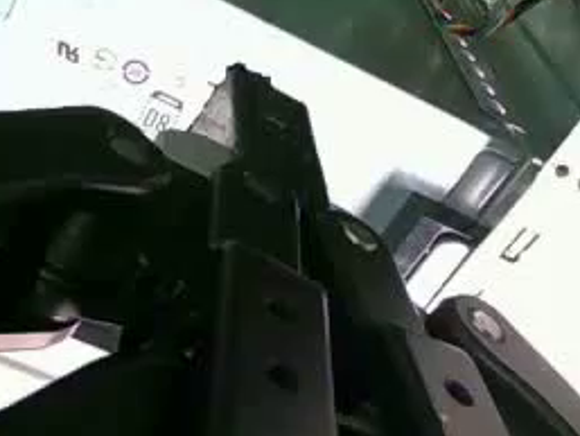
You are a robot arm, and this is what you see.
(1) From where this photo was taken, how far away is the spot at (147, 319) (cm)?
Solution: Around 11.1 cm.
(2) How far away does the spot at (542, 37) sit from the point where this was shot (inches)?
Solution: Around 11.1 in.
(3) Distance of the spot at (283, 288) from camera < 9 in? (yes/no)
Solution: Yes.
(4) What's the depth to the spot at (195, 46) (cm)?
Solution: Around 21.5 cm.
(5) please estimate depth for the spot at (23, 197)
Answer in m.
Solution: Around 0.099 m.
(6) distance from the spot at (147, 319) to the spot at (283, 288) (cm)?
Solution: Around 2.0 cm.
